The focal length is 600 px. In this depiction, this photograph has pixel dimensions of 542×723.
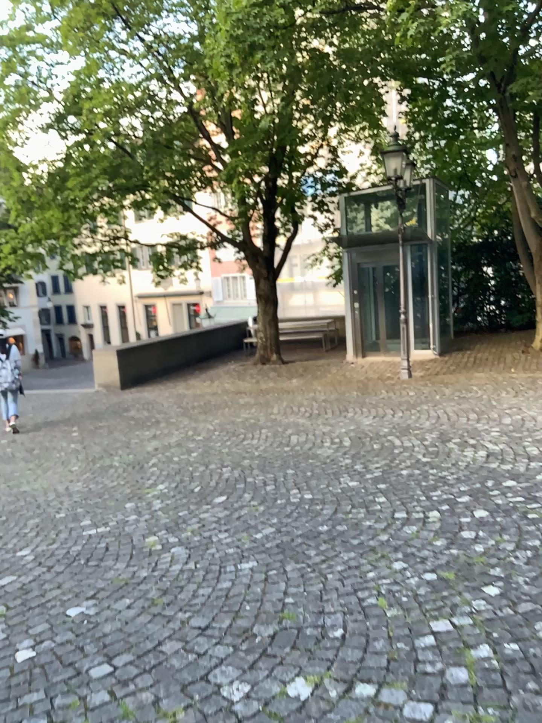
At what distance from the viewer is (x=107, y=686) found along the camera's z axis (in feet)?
7.36

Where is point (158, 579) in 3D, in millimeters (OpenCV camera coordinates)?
(-583, 1177, 3158)

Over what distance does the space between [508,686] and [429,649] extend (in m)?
0.30

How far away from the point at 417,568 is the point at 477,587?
317 millimetres

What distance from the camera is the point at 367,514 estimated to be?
145 inches

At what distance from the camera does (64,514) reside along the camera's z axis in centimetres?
449

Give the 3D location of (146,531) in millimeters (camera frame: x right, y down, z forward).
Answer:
(-797, 1149, 3918)

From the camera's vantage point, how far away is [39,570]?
3479 mm

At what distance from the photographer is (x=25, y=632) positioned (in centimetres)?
274

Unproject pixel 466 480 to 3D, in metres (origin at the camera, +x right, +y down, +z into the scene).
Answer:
(1.32, 0.85, 4.06)

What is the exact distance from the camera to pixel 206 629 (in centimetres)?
256

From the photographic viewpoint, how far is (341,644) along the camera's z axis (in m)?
2.32

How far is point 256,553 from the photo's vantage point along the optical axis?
3307mm

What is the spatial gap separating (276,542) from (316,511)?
0.50m

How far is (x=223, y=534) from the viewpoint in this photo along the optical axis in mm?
3689
